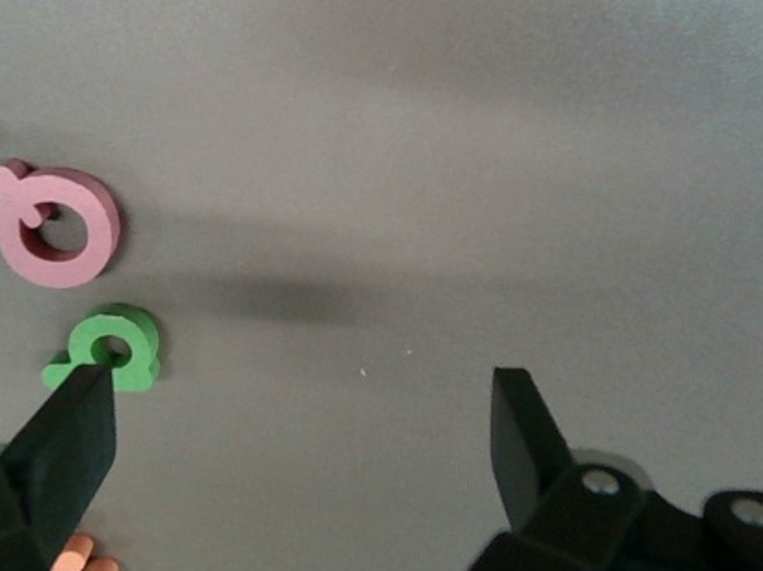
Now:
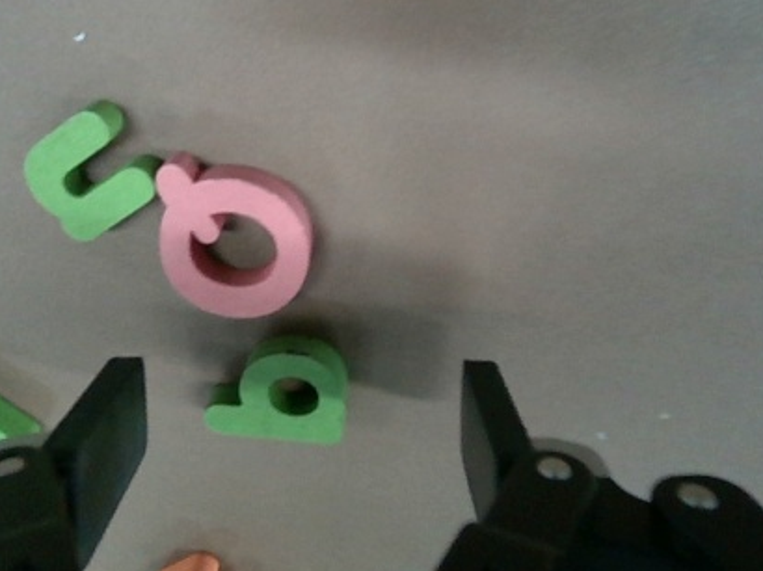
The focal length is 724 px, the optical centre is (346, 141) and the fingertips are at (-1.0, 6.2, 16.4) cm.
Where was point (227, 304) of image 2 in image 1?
[52, 277]
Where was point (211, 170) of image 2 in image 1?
[36, 171]
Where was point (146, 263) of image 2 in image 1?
out of view
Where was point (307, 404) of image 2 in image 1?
[123, 357]
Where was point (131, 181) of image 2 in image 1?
out of view
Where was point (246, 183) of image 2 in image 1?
[60, 178]
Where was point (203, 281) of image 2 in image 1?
[32, 259]
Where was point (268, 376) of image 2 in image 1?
[90, 336]
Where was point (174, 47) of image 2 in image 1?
[2, 78]
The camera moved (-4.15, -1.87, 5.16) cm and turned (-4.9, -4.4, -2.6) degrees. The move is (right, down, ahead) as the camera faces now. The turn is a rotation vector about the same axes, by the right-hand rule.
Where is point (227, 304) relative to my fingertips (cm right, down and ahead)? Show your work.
In image 1: (52, 277)
Lens distortion: small
With the camera's turn undone = (52, 277) rotated by (4.9, 4.4, 2.6) degrees = (114, 199)
Parallax in x = 114 - 227 = -113 px
Pixels from centre = 114 - 346 = -232 px
Depth = (focal length * move right - pixels from centre * move ahead) / parallax = (724 * (-4.15) - (-232) * 5.16) / (-113) = (-3004.6 - (-1197.12)) / (-113) = -1807.48 / (-113) = 16.0 cm
Right of the camera = (x - centre x) * depth / focal length = (227 - 346) * 16.0 / 724 = -2.6 cm
Down from the camera = (y - centre y) * depth / focal length = (304 - 141) * 16.0 / 724 = 3.6 cm
Offset = (right, down, depth) - fingertips = (-2.6, 3.6, 16.0) - (-1.0, 6.2, 16.4) = (-1.6, -2.6, -0.4) cm
Is that point where the fingertips would close? no
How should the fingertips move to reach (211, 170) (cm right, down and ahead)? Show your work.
In image 1: (36, 171)
Lens distortion: small
With the camera's turn undone = (36, 171) rotated by (4.9, 4.4, 2.6) degrees = (100, 97)
Parallax in x = 100 - 211 = -111 px
Pixels from centre = 100 - 346 = -246 px
Depth = (focal length * move right - pixels from centre * move ahead) / parallax = (724 * (-4.15) - (-246) * 5.16) / (-111) = (-3004.6 - (-1269.36)) / (-111) = -1735.24 / (-111) = 15.6 cm
Right of the camera = (x - centre x) * depth / focal length = (211 - 346) * 15.6 / 724 = -2.9 cm
Down from the camera = (y - centre y) * depth / focal length = (170 - 141) * 15.6 / 724 = 0.6 cm
Offset = (right, down, depth) - fingertips = (-2.9, 0.6, 15.6) - (-1.0, 6.2, 16.4) = (-1.9, -5.6, -0.8) cm
Is that point where the fingertips would close? no
